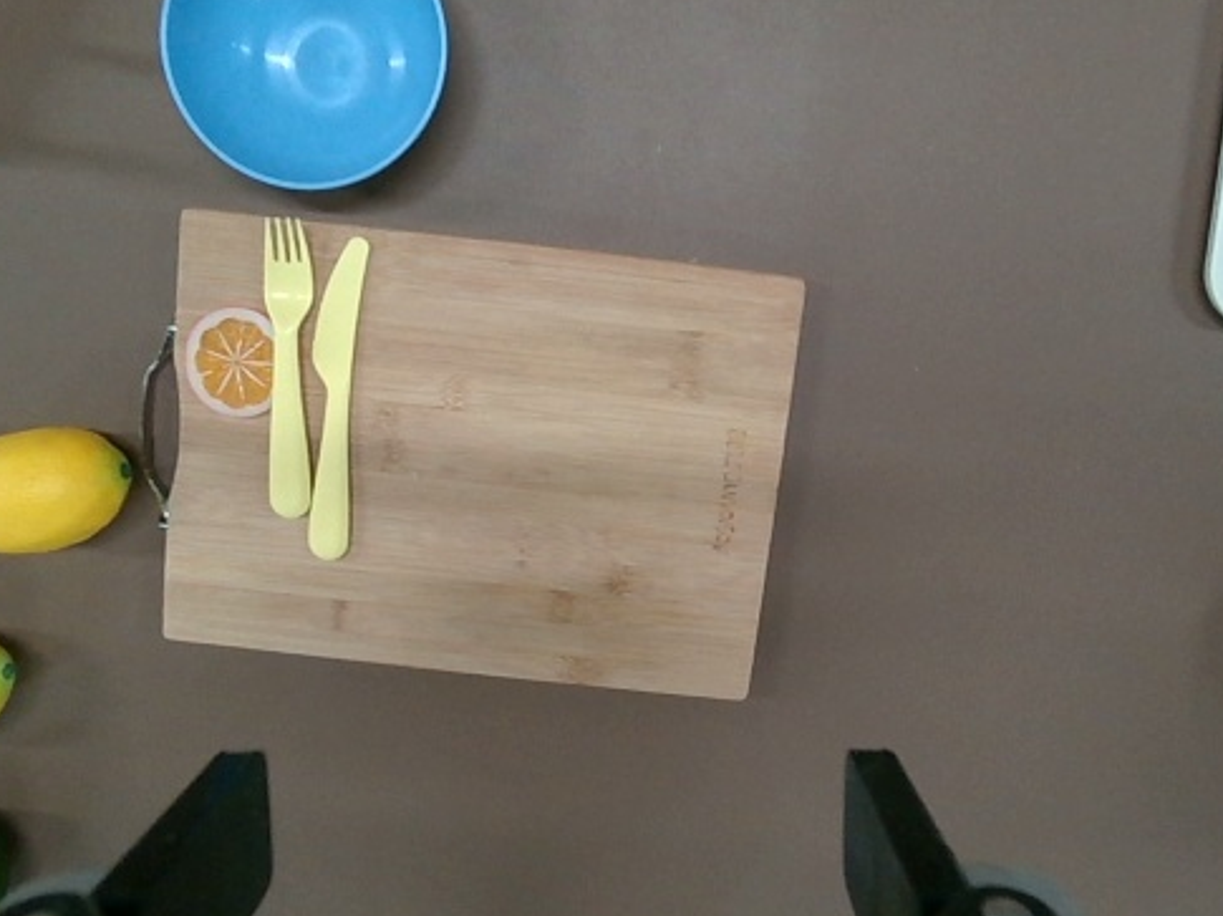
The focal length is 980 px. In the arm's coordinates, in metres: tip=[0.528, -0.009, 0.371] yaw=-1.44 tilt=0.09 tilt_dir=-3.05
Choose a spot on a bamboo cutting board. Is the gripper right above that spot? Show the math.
Bamboo cutting board: at (571, 415)
Spot straight below the gripper: (603, 395)
Error right in the image ~ -0.017 m
Error up in the image ~ -0.010 m
Image right, in the arm's axes = (cos(yaw), sin(yaw)) = (cos(-1.44), sin(-1.44)) = (0.130, -0.991)
Image up, in the arm's axes = (-sin(yaw), cos(yaw)) = (0.991, 0.130)
Move = error right * image right + error up * image up = -0.017 * (0.130, -0.991) + (-0.010) * (0.991, 0.130) = (-0.012, 0.016) m
Target = tip + move = (0.528, -0.009) + (-0.012, 0.016) = (0.516, 0.007) m
Length of the move = sqrt((-0.012)**2 + 0.016**2) = 0.02000 m
Lined up (within 0.02 m)? 0.02000 >= 0.02, so no
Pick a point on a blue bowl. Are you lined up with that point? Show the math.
Blue bowl: at (301, 26)
Spot straight below the gripper: (603, 395)
Error right in the image ~ -0.149 m
Error up in the image ~ 0.193 m
Image right, in the arm's axes = (cos(yaw), sin(yaw)) = (cos(-1.44), sin(-1.44)) = (0.130, -0.991)
Image up, in the arm's axes = (-sin(yaw), cos(yaw)) = (0.991, 0.130)
Move = error right * image right + error up * image up = -0.149 * (0.130, -0.991) + 0.193 * (0.991, 0.130) = (0.172, 0.173) m
Target = tip + move = (0.528, -0.009) + (0.172, 0.173) = (0.700, 0.164) m
Length of the move = sqrt(0.172**2 + 0.173**2) = 0.244 m
Lined up (within 0.02 m)? 0.244 >= 0.02, so no
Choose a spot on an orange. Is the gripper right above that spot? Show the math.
Orange: at (228, 341)
Spot straight below the gripper: (603, 395)
Error right in the image ~ -0.197 m
Error up in the image ~ 0.034 m
Image right, in the arm's axes = (cos(yaw), sin(yaw)) = (cos(-1.44), sin(-1.44)) = (0.130, -0.991)
Image up, in the arm's axes = (-sin(yaw), cos(yaw)) = (0.991, 0.130)
Move = error right * image right + error up * image up = -0.197 * (0.130, -0.991) + 0.034 * (0.991, 0.130) = (0.008, 0.200) m
Target = tip + move = (0.528, -0.009) + (0.008, 0.200) = (0.536, 0.191) m
Length of the move = sqrt(0.008**2 + 0.200**2) = 0.200 m
Lined up (within 0.02 m)? 0.200 >= 0.02, so no
